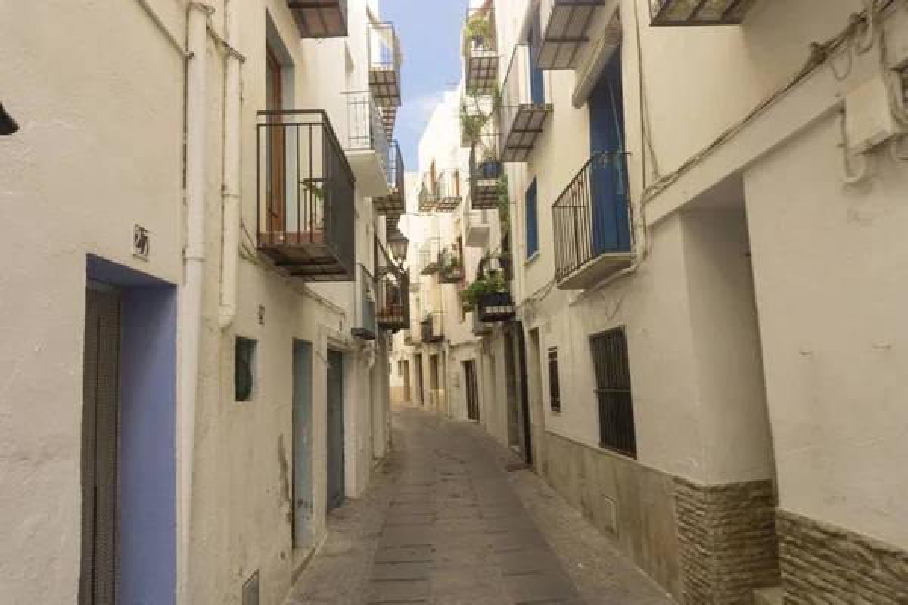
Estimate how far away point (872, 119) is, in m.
2.904
